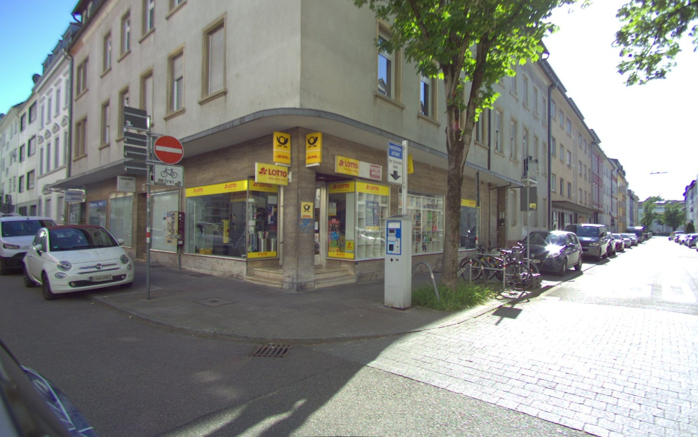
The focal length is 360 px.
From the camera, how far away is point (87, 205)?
18943 millimetres

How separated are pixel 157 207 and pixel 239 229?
16.8 ft

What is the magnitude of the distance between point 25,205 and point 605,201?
6852 cm

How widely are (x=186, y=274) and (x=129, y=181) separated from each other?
21.3ft

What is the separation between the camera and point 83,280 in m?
7.46

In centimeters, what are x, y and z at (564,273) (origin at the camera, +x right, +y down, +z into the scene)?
(752, 185, 1237)

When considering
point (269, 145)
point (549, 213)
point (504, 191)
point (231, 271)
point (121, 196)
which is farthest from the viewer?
point (549, 213)

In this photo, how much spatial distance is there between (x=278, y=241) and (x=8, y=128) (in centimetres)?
4775

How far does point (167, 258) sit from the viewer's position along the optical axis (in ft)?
40.3

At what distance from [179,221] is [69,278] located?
4.23 metres

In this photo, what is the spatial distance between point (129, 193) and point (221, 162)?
7.20 meters

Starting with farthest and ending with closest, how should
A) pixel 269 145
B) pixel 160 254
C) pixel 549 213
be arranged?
pixel 549 213 > pixel 160 254 > pixel 269 145

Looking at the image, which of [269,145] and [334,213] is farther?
[334,213]

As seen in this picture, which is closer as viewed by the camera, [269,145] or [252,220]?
[269,145]

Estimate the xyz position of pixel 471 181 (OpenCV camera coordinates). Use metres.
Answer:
(5.38, -1.47, 15.25)

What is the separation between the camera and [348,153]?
30.5 ft

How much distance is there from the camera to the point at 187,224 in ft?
38.3

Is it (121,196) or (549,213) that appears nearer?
(121,196)

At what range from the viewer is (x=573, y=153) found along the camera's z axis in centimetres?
3354

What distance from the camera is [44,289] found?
7.52 meters

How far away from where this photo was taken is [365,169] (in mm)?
9635

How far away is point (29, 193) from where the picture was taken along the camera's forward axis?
30539mm

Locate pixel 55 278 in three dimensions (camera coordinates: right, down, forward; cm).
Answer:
(-574, 118, 724)
